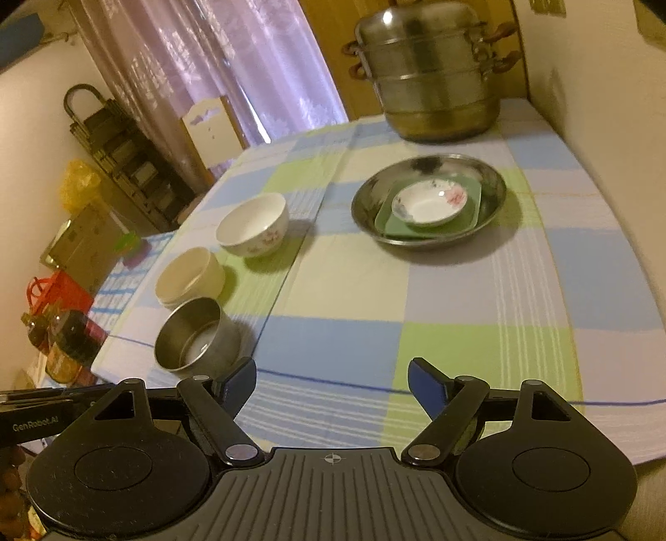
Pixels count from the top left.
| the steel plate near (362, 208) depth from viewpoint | 43 cm |
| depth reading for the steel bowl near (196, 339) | 41 cm |
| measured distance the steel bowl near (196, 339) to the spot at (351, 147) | 52 cm |
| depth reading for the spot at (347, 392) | 29 cm |
